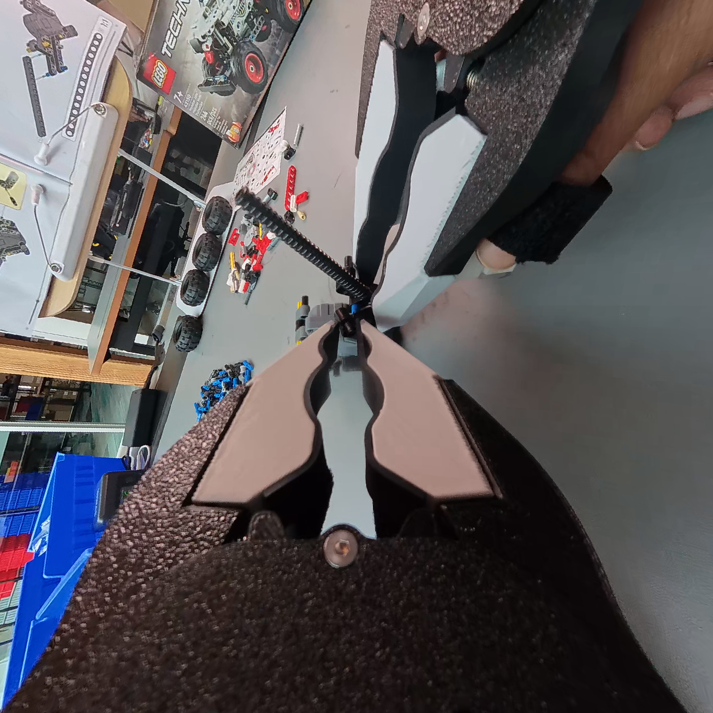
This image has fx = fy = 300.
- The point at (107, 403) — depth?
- 445 cm.
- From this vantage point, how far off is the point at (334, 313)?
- 17 cm.
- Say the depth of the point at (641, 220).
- 12 cm.
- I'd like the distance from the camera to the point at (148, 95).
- 171 cm.
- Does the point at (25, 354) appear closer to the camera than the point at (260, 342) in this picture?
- No.
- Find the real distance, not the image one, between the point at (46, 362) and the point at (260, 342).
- 252 cm.
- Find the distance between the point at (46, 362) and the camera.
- 195 cm.
